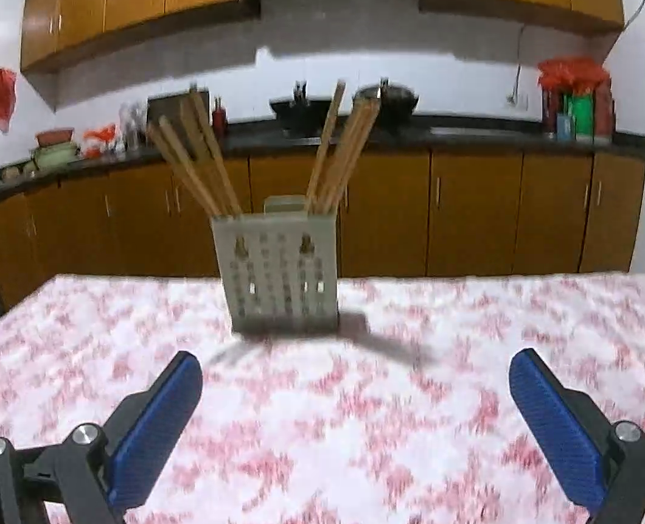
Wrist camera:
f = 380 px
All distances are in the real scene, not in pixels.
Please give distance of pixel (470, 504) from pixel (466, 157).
1.47 meters

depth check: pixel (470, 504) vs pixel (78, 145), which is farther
pixel (78, 145)

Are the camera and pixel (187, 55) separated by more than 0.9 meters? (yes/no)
yes

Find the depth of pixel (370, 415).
0.31 meters

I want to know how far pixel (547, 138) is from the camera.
1.54 meters

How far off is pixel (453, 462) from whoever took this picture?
0.25 meters

